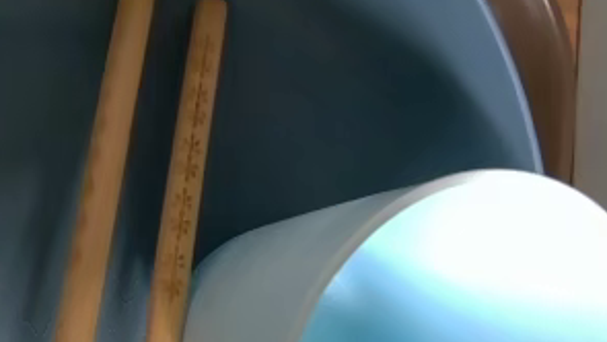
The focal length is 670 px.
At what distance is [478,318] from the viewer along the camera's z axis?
137mm

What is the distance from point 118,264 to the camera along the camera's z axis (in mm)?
154

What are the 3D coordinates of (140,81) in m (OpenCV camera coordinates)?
(-0.038, -0.021, 0.157)

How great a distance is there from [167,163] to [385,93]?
55 millimetres

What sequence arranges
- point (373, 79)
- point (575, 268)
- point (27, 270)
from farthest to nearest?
1. point (373, 79)
2. point (27, 270)
3. point (575, 268)

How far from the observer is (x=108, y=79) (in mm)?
140

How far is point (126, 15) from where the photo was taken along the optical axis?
0.146m

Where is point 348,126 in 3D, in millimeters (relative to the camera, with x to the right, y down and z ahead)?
(11, -11, 170)

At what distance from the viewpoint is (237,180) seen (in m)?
0.168

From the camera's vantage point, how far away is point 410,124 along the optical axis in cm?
16.6

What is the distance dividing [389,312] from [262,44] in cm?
7.1

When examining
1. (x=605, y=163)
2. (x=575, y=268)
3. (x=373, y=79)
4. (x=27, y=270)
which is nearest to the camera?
(x=575, y=268)

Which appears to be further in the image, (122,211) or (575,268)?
(122,211)

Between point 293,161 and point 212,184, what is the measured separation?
2.1 cm

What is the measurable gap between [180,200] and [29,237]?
0.114 feet

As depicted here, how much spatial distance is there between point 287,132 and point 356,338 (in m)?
0.054

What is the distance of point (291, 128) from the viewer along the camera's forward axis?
171 mm

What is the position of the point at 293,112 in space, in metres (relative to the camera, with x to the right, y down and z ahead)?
(-0.003, -0.014, 0.170)

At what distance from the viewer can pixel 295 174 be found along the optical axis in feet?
0.565

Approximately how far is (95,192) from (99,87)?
0.033 m

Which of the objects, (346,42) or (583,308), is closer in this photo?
(583,308)

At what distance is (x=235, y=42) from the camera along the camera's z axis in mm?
166

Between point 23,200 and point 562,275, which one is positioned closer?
point 562,275
